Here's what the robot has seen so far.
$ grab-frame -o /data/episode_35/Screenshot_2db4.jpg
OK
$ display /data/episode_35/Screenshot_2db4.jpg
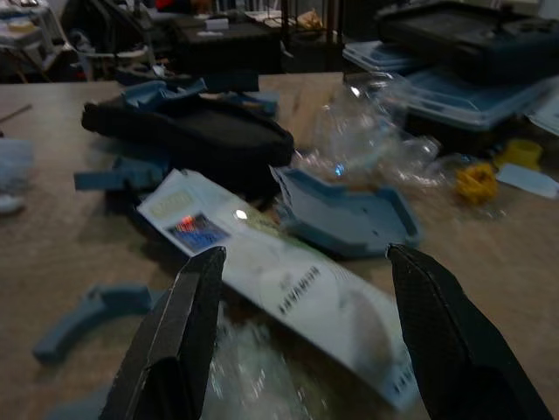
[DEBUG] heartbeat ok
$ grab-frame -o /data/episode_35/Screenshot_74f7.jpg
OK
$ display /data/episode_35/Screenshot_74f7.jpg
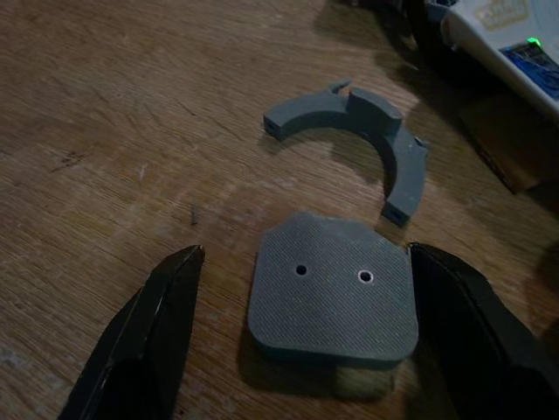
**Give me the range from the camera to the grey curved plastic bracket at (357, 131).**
0.136 m.

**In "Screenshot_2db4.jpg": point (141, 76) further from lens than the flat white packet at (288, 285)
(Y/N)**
Y.

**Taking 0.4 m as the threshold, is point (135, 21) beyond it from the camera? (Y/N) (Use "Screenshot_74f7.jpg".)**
N.

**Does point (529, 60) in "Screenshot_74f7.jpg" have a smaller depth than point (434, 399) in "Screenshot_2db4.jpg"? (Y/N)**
N.

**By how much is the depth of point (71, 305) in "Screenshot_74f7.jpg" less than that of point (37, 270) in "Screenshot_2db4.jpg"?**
0.091 m.

